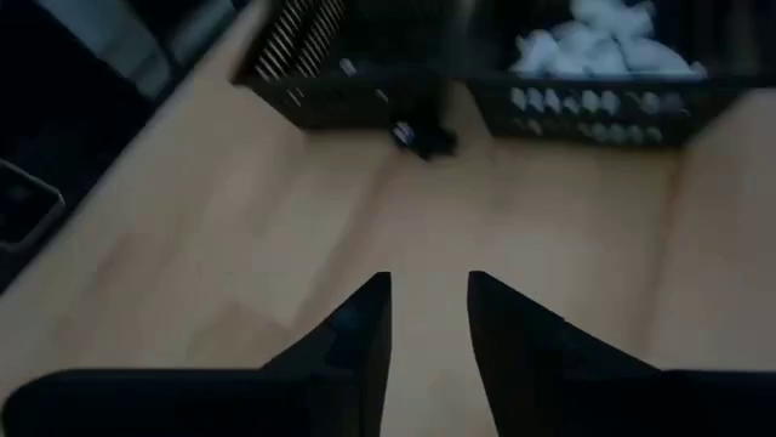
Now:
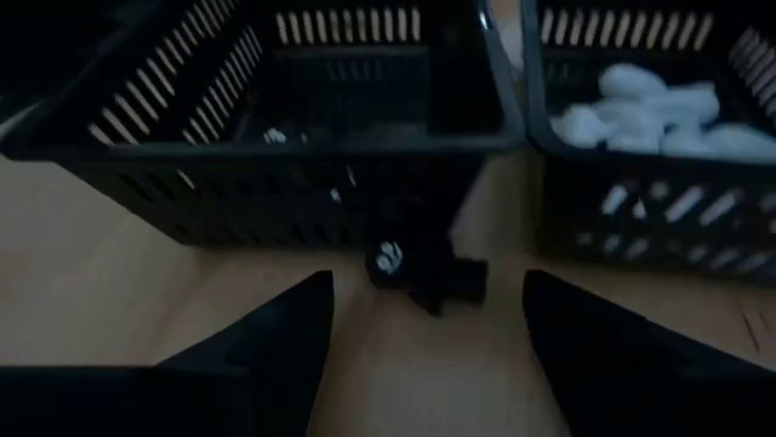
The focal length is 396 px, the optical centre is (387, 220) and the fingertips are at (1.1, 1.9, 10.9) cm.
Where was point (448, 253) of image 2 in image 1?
[436, 128]
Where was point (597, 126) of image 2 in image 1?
[550, 45]
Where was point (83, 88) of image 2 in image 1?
[252, 47]
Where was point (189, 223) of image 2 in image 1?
[305, 118]
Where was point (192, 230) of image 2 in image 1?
[306, 122]
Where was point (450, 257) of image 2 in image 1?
[437, 131]
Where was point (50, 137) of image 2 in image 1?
[244, 74]
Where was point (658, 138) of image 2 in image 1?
[585, 53]
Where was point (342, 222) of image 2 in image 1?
[377, 111]
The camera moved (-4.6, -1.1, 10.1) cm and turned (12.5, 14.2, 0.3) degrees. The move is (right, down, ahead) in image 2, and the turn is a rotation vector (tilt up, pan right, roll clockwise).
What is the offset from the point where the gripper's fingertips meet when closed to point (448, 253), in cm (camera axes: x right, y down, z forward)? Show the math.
In image 1: (436, 128)
Lens distortion: small
Without the rotation = (436, 128) rotated by (-12.5, -14.2, -0.3) degrees = (337, 216)
Parallax in x = 337 - 448 = -111 px
Pixels from centre = 337 - 387 = -50 px
Depth = (focal length · move right - pixels from centre · move ahead) / parallax = (396 · (-4.6) - (-50) · 10.1) / (-111) = (-1821.6 - (-505)) / (-111) = -1316.6 / (-111) = 11.9 cm
Right of the camera = (x - centre x) · depth / focal length = (448 - 387) · 11.9 / 396 = 1.8 cm
Down from the camera = (y - centre y) · depth / focal length = (253 - 220) · 11.9 / 396 = 1.0 cm
Offset = (right, down, depth) - fingertips = (1.8, 1.0, 11.9) - (1.1, 1.9, 10.9) = (0.7, -0.9, 1.0) cm
Between the fingers? maybe
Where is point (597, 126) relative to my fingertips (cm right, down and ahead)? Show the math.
In image 1: (550, 45)
Lens distortion: small
Without the rotation = (550, 45) rotated by (-12.5, -14.2, -0.3) degrees = (436, 148)
Parallax in x = 436 - 597 = -161 px
Pixels from centre = 436 - 387 = 49 px
Depth = (focal length · move right - pixels from centre · move ahead) / parallax = (396 · (-4.6) - 49 · 10.1) / (-161) = (-1821.6 - 494.9) / (-161) = -2316.5 / (-161) = 14.4 cm
Right of the camera = (x - centre x) · depth / focal length = (597 - 387) · 14.4 / 396 = 7.6 cm
Down from the camera = (y - centre y) · depth / focal length = (126 - 220) · 14.4 / 396 = -3.4 cm
Offset = (right, down, depth) - fingertips = (7.6, -3.4, 14.4) - (1.1, 1.9, 10.9) = (6.5, -5.3, 3.5) cm
Between the fingers? no
